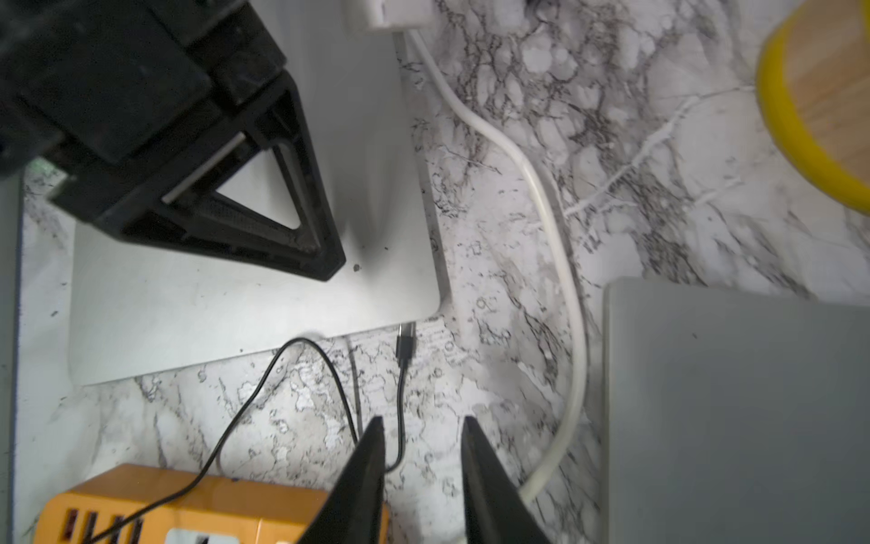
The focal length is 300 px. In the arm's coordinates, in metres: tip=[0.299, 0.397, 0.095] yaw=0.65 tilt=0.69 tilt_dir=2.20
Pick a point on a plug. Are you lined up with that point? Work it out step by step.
Plug: pixel (405, 343)
Spot straight below the gripper: (423, 393)
Gap right in the picture ≈ -0.010 m
Gap up in the picture ≈ 0.026 m
Picture right, in the arm's axes = (cos(yaw), sin(yaw)) = (cos(0.65), sin(0.65)) = (0.796, 0.605)
Picture up, in the arm's axes = (-sin(yaw), cos(yaw)) = (-0.605, 0.796)
Move = gap right * picture right + gap up * picture up = -0.010 * (0.796, 0.605) + 0.026 * (-0.605, 0.796) = (-0.024, 0.015) m
Target = tip + move = (0.299, 0.397) + (-0.024, 0.015) = (0.275, 0.412) m
Distance to move = sqrt((-0.024)^2 + 0.015^2) = 0.028 m
Lined up (within 0.02 m)? 0.028 >= 0.02, so no
